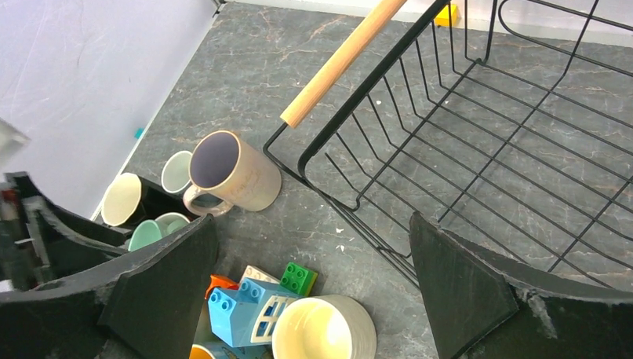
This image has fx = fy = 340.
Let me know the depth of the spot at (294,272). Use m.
0.433
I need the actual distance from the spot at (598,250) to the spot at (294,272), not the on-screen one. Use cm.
33.2
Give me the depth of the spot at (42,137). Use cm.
64.6
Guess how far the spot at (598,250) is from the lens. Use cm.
34.2
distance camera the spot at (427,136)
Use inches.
18.1
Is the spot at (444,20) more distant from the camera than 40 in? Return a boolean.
false
